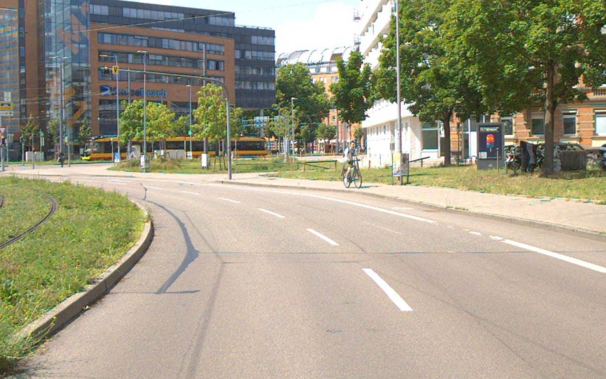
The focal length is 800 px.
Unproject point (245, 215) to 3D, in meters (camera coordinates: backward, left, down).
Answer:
(-21.47, 1.54, 0.64)

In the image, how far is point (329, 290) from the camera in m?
9.49

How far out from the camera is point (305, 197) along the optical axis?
2978cm

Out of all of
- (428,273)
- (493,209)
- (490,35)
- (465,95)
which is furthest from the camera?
(465,95)

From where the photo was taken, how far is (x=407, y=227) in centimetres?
1801

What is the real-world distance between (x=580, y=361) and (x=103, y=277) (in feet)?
18.5

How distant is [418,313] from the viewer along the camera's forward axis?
319 inches

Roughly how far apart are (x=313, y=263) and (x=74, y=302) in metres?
4.58

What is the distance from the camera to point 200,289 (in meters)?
9.59

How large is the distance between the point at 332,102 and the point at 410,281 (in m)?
30.1

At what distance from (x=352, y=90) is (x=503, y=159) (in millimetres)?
8416

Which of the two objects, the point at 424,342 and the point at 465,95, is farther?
the point at 465,95

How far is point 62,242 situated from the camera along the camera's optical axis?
42.1 feet

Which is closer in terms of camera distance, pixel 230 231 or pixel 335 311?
pixel 335 311

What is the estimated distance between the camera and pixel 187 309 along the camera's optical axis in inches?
328

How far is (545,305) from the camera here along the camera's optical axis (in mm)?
8566

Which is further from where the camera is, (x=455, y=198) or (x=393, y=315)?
(x=455, y=198)

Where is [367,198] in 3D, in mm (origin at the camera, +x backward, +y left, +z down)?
(-28854, -2324, 295)

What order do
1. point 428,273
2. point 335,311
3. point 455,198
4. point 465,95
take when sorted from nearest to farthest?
point 335,311, point 428,273, point 455,198, point 465,95

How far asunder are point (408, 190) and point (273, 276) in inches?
773

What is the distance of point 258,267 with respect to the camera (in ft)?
37.2

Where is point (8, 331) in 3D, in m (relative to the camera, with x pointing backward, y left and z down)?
(-5.78, 2.10, 0.97)

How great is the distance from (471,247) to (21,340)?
927 centimetres
